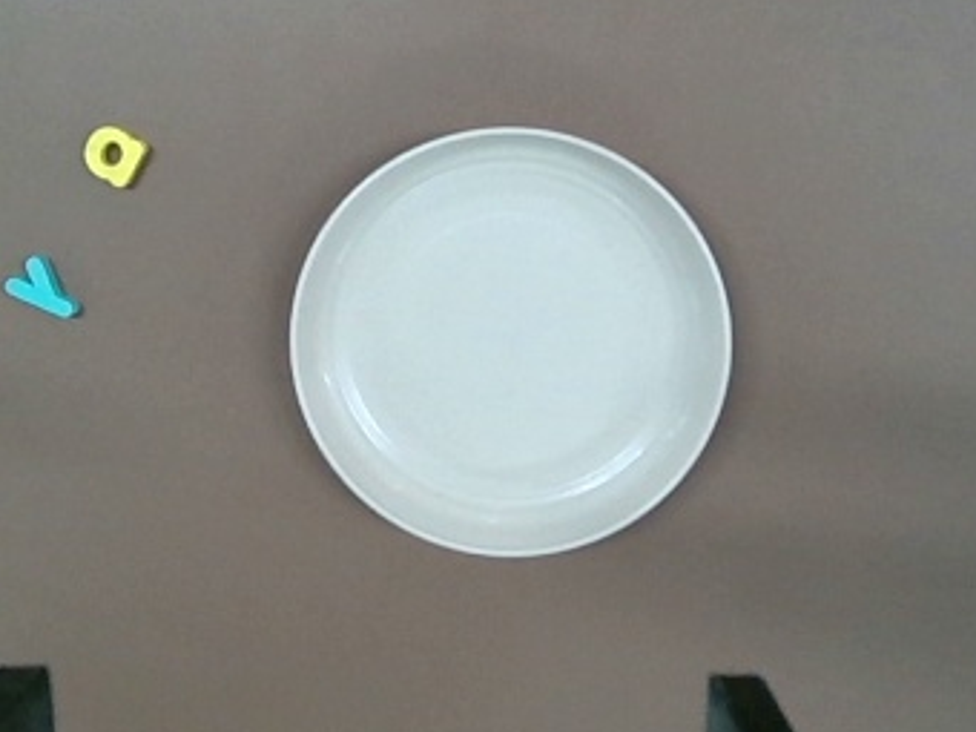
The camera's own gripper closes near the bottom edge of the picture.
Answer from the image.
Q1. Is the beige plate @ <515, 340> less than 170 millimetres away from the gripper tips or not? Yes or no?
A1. no

